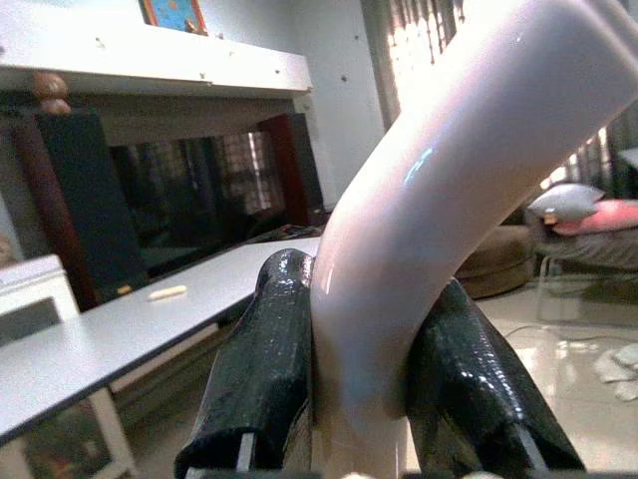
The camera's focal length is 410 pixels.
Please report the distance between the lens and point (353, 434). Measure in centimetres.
~7.3 centimetres.
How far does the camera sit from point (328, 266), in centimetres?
~6.6 centimetres.
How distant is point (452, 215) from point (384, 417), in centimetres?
~3.9 centimetres.
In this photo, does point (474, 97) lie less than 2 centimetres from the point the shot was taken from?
No.
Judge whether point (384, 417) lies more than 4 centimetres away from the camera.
Yes.
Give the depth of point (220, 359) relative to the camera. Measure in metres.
~0.061 metres.
